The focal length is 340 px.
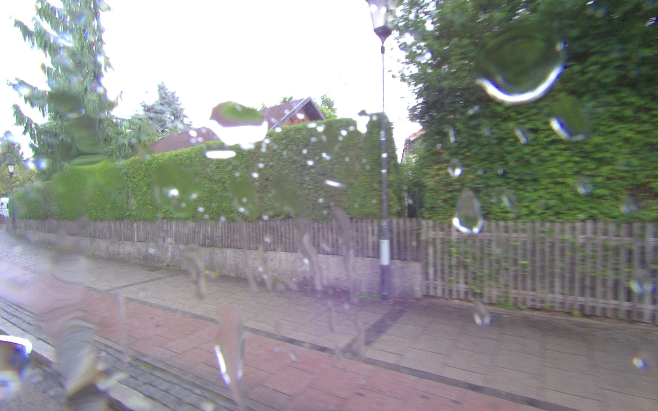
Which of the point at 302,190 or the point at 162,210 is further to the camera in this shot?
the point at 162,210

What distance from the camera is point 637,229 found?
11.4 ft

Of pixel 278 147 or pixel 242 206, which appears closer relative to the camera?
pixel 278 147

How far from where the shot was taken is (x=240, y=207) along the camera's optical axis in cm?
644

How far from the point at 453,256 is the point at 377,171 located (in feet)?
5.02

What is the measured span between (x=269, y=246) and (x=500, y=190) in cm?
389

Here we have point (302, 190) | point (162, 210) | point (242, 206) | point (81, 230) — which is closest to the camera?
point (302, 190)

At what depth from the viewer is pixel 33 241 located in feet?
49.5

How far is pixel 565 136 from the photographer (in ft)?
12.3

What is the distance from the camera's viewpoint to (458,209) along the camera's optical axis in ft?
14.9

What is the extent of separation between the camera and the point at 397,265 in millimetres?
4749

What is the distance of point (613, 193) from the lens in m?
3.56

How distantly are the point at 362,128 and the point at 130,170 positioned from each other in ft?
23.0

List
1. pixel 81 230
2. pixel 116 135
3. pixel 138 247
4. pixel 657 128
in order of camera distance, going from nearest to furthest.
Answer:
pixel 657 128
pixel 138 247
pixel 81 230
pixel 116 135

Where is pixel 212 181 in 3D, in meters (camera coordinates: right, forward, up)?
(-2.40, 6.93, 0.60)

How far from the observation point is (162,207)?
26.1ft

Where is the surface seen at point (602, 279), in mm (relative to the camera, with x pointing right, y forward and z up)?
(2855, 3519, -679)

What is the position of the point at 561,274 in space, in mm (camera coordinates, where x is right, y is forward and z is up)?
(2539, 3681, -663)

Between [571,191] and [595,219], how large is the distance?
37 centimetres

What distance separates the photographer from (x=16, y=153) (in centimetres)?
4087

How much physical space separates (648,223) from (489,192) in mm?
1486

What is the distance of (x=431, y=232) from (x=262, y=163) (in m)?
3.21

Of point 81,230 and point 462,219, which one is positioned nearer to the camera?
point 462,219
